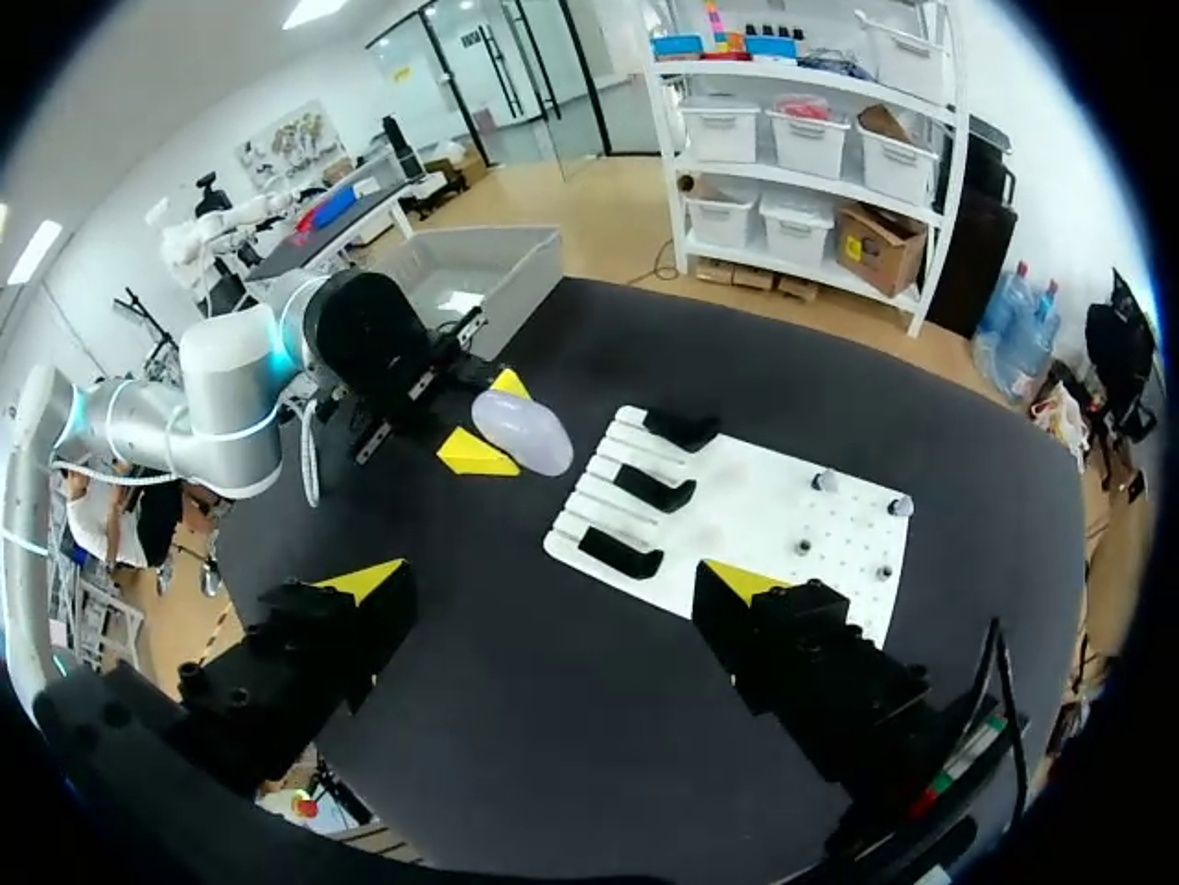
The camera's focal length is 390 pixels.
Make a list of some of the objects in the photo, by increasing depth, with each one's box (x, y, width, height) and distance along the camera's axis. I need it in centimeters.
1. translucent white plastic object: [472, 391, 101, 87]; 18.2 cm
2. black plastic part: [578, 527, 85, 54]; 28.0 cm
3. white pegboard: [543, 406, 365, 241]; 28.2 cm
4. black plastic part: [613, 465, 83, 49]; 30.1 cm
5. black plastic part: [643, 409, 77, 45]; 31.0 cm
6. gray plastic bin: [370, 227, 194, 133]; 65.9 cm
7. white metal shelf: [674, 149, 269, 80]; 87.9 cm
8. white storage basket: [680, 96, 81, 66]; 98.1 cm
9. white storage basket: [761, 195, 74, 72]; 117.6 cm
10. white metal shelf: [685, 229, 234, 84]; 123.3 cm
11. cardboard box: [776, 275, 44, 27]; 137.1 cm
12. cardboard box: [733, 266, 41, 25]; 151.1 cm
13. cardboard box: [695, 258, 40, 28]; 158.8 cm

